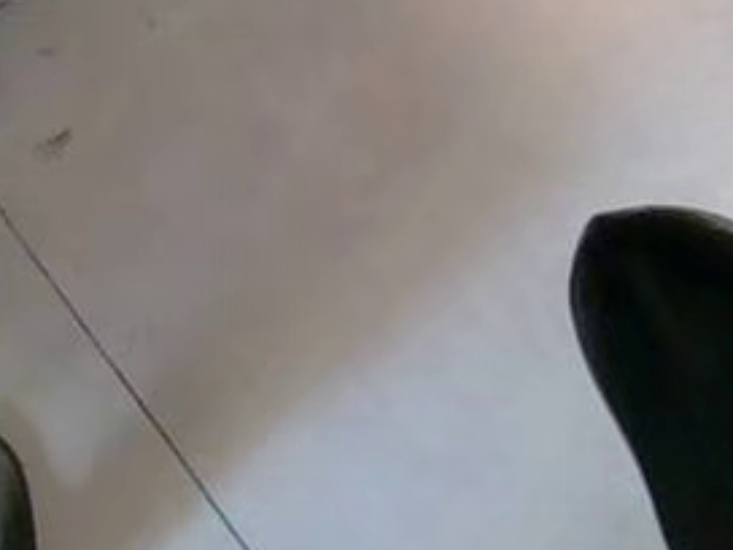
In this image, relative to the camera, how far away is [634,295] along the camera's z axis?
0.098m

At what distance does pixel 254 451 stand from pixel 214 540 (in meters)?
0.058

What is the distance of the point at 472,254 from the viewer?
705 mm

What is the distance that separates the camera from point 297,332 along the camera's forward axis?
2.241 ft

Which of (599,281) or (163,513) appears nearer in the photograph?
(599,281)

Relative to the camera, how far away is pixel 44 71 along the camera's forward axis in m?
0.652

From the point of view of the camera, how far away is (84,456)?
2.167 ft

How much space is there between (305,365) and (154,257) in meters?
0.113

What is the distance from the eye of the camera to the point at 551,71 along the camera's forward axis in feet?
2.365

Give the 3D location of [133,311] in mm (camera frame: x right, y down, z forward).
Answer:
(-143, 23, 664)

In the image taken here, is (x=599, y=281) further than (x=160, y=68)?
No

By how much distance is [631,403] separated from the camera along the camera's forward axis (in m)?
0.101

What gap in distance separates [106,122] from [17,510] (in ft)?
0.779

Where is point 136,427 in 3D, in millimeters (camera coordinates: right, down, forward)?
(-140, 93, 666)

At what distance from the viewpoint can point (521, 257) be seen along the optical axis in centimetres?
71.2

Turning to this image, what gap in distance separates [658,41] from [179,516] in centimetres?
43.1

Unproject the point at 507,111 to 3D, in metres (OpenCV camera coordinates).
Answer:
(0.089, -0.105, 0.713)

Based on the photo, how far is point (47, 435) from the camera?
25.83 inches

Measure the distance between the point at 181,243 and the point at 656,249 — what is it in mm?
589

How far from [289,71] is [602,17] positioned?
21.0 cm

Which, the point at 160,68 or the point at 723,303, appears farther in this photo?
the point at 160,68
